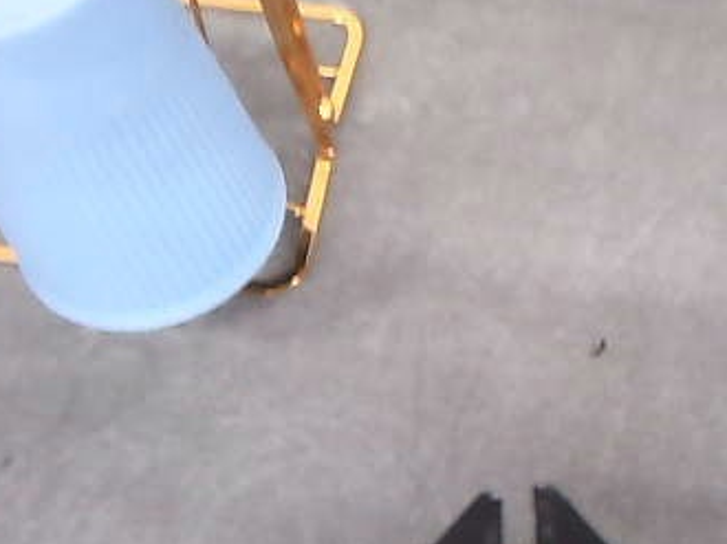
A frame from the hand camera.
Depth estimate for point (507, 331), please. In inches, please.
Around 13.2 in
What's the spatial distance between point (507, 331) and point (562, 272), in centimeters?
Around 3.0 cm
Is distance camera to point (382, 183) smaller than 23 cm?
No
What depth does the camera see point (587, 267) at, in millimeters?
Around 342 mm
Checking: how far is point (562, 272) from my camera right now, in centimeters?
Around 34.3 cm
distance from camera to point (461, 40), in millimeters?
Around 400 mm
